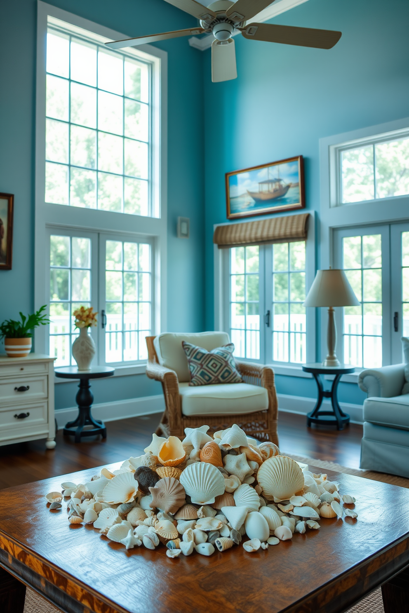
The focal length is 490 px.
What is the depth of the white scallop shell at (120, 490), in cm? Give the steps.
Endpoints: (103, 489), (138, 489)
True size ≈ 9.3 cm
Size in pixels = 138 - 103 = 35 px
Distance from the camera = focal length × true size / size in pixels = 490 × 9.3 / 35 = 130.2 cm
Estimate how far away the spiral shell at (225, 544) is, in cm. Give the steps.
Endpoints: (216, 546), (231, 539)
True size ≈ 3.8 cm
Size in pixels = √((231 - 216)² + (546 - 539)²) = 17 px
Distance from the camera = focal length × true size / size in pixels = 490 × 3.8 / 17 = 109.5 cm
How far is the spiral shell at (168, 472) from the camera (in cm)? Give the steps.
Endpoints: (155, 470), (181, 472)
True size ≈ 7.1 cm
Size in pixels = √((181 - 155)² + (472 - 470)²) = 26 px
Distance from the camera = focal length × true size / size in pixels = 490 × 7.1 / 26 = 133.8 cm
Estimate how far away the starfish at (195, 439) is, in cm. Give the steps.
Endpoints: (183, 439), (212, 439)
True size ≈ 8.5 cm
Size in pixels = 212 - 183 = 29 px
Distance from the camera = focal length × true size / size in pixels = 490 × 8.5 / 29 = 143.6 cm
